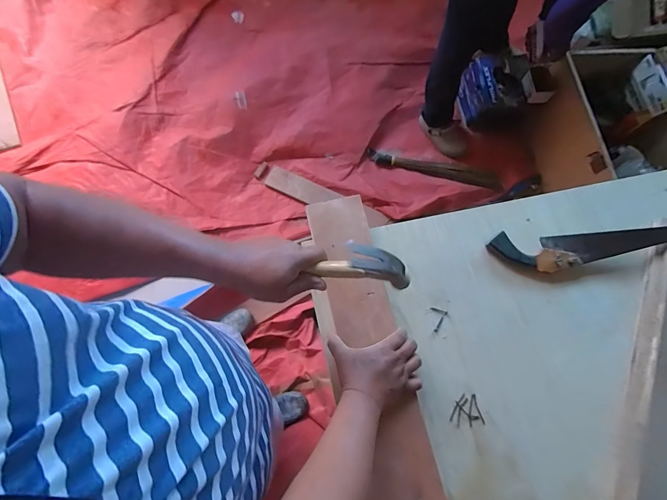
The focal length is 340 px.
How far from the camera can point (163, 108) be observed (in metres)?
1.439

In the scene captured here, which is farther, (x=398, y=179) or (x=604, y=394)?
(x=398, y=179)

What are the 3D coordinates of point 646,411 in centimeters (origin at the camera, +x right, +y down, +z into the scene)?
(54.9, 28.2, 59.5)

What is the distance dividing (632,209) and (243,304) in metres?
1.184

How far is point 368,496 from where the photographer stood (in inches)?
19.99

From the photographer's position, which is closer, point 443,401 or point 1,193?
point 1,193

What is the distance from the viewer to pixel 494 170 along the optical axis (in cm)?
159.0

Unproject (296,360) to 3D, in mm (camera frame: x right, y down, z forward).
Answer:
(-139, 417, 1287)

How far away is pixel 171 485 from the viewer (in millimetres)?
254

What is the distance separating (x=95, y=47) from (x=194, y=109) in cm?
55.0

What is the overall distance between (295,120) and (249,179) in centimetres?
33.7

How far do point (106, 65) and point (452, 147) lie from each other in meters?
1.592

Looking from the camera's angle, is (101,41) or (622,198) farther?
(101,41)

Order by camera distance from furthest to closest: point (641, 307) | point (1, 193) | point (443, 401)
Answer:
1. point (641, 307)
2. point (443, 401)
3. point (1, 193)

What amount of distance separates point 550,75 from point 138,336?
176.0 cm

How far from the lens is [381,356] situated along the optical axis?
0.518 metres

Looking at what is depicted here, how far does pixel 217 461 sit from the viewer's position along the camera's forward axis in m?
0.306

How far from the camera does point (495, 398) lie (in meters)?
0.592

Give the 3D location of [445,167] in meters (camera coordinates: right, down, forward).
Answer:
(0.517, -0.380, 1.562)

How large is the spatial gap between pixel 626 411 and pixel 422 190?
3.495 feet

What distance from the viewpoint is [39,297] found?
23.8 centimetres

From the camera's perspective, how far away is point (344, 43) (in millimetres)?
1578

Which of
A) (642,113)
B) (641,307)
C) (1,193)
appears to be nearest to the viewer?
(1,193)
